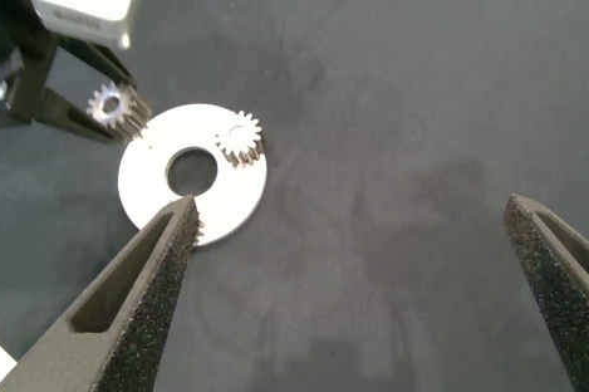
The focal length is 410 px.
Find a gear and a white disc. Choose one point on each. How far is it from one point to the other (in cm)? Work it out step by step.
Gear: pixel (239, 142), depth ≈ 36.3 cm
White disc: pixel (183, 130), depth ≈ 38.9 cm
Offset in the image plane ≈ 6.0 cm
Depth offset = 38.9 − 36.3 = 2.6 cm
Straight-line distance = √(offset in the image plane² + depth offset²) = √(6.0² + 2.6²) = 6.5 cm
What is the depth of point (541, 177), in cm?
36.3
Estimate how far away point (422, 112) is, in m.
0.386
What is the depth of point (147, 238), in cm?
10.2
